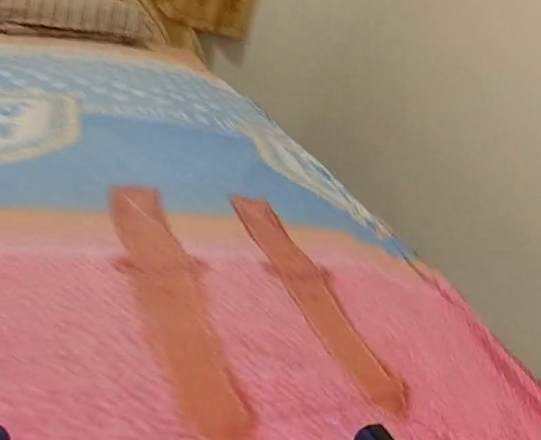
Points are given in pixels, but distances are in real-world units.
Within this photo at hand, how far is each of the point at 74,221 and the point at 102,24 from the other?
1.22 meters

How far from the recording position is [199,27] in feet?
5.45

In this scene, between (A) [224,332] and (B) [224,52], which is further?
(B) [224,52]

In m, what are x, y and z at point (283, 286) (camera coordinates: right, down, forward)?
(0.011, 0.053, 0.336)

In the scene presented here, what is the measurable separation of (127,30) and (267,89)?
0.87 m

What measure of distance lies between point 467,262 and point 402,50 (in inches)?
33.29

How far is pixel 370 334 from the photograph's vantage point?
32.9cm

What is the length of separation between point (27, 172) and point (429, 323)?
1.414 feet

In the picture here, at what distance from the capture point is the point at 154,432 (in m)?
0.18

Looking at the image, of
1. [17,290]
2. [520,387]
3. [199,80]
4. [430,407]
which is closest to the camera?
[17,290]

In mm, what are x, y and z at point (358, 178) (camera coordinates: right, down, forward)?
(375, -181, 1731)

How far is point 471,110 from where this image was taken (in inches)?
48.48

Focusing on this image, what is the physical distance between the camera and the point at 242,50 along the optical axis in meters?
1.87

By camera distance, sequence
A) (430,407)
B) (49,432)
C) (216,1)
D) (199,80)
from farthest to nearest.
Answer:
(216,1), (199,80), (430,407), (49,432)

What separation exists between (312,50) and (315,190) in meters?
1.62

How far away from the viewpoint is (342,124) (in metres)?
1.85

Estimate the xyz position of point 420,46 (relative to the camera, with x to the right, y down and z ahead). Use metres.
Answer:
(0.591, -0.676, 1.423)

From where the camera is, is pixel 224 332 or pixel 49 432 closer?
pixel 49 432

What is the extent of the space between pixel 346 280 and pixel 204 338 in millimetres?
183

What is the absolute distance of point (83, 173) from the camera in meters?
0.39

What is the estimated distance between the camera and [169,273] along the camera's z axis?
29.7 centimetres

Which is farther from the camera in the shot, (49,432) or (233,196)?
(233,196)

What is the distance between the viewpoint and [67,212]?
0.33 m
